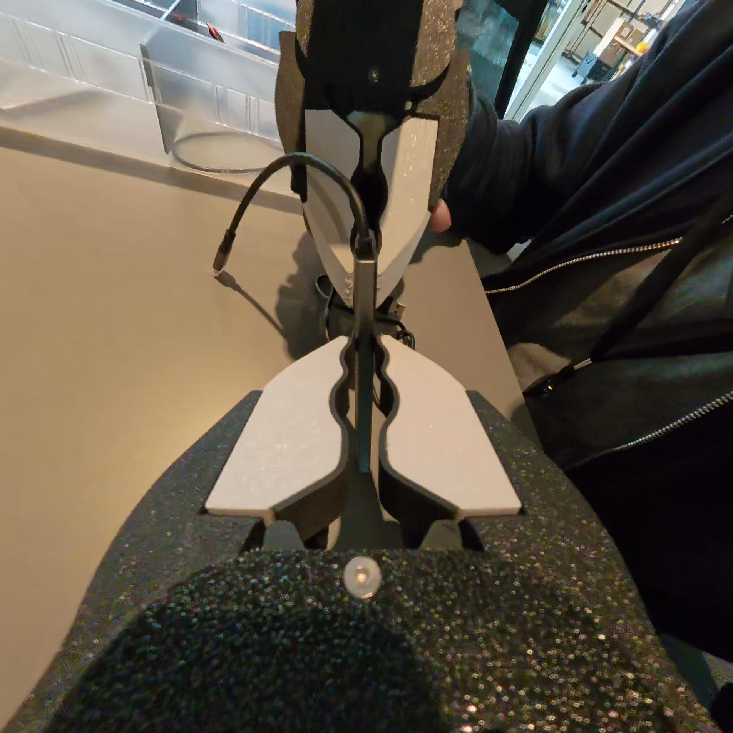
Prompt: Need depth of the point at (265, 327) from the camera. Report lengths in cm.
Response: 22.8 centimetres.

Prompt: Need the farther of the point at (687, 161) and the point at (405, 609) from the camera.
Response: The point at (687, 161) is farther.

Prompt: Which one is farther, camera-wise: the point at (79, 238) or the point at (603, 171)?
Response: The point at (603, 171) lies farther out.

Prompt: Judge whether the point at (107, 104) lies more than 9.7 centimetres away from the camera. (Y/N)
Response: Y

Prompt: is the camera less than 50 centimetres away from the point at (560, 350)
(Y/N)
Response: Y

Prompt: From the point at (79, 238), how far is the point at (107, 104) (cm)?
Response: It comes to 11.3 centimetres.

